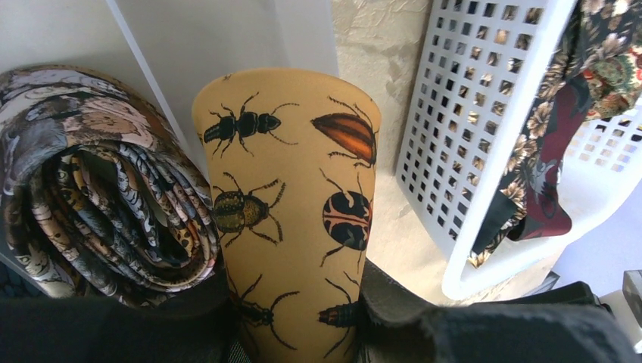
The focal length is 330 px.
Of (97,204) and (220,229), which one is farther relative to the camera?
(97,204)

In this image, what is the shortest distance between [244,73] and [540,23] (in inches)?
4.88

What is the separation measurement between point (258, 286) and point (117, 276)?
0.10 meters

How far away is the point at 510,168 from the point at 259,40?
179mm

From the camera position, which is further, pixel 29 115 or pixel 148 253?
pixel 148 253

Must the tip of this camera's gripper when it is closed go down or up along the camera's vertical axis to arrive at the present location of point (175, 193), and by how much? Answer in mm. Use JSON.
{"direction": "up", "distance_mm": 21}

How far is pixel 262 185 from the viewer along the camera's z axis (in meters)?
0.08

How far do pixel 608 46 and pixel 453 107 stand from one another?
0.10 meters

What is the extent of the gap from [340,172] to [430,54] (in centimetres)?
17.3

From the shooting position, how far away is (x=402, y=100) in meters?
0.25

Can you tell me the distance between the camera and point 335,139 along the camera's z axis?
0.08 metres

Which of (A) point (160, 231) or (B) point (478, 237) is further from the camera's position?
(B) point (478, 237)

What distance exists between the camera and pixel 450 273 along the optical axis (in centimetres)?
20.1

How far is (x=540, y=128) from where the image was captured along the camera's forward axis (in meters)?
0.21

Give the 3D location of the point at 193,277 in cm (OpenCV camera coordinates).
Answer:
(-6.5, 4.6, 15.8)

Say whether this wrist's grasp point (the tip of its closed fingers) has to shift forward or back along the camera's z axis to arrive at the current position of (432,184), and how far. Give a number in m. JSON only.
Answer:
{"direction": "forward", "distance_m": 0.072}

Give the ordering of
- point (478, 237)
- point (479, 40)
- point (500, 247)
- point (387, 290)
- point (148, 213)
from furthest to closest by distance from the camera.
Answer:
point (500, 247) > point (478, 237) > point (479, 40) > point (148, 213) > point (387, 290)

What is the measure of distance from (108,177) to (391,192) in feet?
0.74

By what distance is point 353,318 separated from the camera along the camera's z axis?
71 millimetres

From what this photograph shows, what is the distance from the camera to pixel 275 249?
76 mm

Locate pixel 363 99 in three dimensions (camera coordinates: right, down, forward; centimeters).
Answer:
(1.0, -2.3, 8.7)

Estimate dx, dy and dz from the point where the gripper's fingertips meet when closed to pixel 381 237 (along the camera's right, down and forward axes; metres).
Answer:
(0.065, 0.029, 0.182)

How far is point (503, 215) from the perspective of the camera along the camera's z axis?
0.23 m

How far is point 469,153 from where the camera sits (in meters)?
0.18

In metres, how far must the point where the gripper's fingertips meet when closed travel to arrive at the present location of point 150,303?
0.08

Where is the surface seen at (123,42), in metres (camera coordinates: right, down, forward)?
(-0.091, -0.063, 0.144)

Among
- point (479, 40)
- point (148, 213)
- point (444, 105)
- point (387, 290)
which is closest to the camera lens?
point (387, 290)
